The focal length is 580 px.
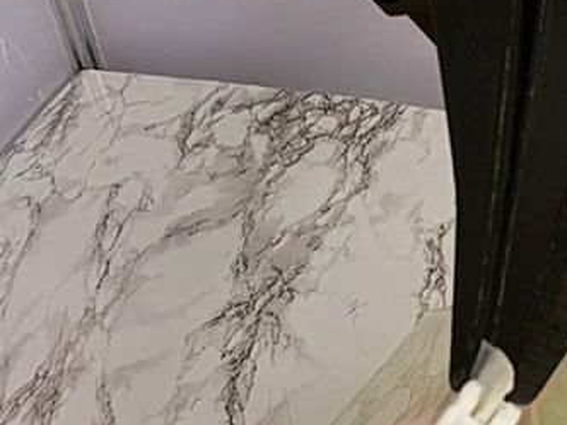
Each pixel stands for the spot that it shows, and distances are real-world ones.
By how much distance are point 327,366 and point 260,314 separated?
0.068m

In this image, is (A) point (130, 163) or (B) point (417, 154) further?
(A) point (130, 163)

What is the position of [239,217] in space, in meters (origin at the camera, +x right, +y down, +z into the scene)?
(-0.038, 0.004, 0.507)

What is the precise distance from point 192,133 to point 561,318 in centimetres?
53.6

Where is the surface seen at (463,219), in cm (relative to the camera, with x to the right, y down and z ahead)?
(2.9, 0.1, 9.0)

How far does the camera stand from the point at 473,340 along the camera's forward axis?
0.285 feet

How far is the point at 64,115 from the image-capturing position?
656 millimetres

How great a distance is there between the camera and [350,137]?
560mm

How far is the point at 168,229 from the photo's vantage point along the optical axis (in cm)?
50.9

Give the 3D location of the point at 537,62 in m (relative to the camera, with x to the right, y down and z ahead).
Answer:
(0.038, -0.023, 0.080)

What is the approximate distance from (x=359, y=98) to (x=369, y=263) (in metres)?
0.255

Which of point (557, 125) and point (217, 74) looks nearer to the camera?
point (557, 125)

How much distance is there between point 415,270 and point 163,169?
0.881 ft

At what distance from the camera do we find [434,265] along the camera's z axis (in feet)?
1.456

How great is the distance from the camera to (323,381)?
39.1 centimetres

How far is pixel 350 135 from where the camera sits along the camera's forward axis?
1.844 feet

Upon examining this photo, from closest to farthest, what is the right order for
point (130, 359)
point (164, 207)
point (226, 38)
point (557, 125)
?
point (557, 125) → point (130, 359) → point (164, 207) → point (226, 38)

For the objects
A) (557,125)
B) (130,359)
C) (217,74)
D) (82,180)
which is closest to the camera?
(557,125)

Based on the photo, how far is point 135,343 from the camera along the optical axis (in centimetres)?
43.4

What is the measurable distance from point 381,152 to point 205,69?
0.912 feet

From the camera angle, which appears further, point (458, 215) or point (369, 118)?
point (369, 118)

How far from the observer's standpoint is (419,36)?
1.850 feet

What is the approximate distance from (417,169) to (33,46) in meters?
0.492
